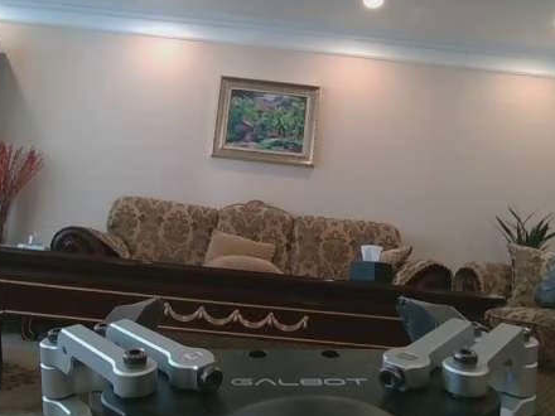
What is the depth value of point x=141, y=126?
Roughly 3.79 metres
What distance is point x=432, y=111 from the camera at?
Roughly 3.97 metres
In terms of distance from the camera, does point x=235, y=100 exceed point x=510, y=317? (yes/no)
Yes
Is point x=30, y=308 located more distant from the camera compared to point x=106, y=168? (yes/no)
No
